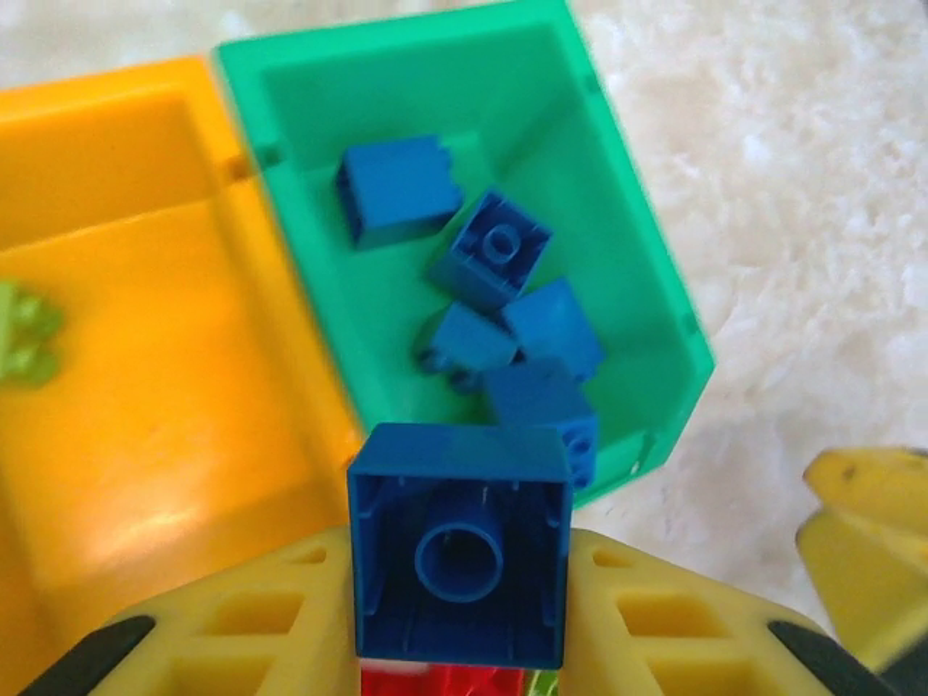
(1) Is the claim 'the blue lego at 458,506 is nearer the camera than the blue brick at 485,268' true?
Solution: yes
(2) Starting at the camera, which would the arm touch after the shorter straight move, the blue brick at 485,268 or the blue lego at 458,506?
Solution: the blue lego
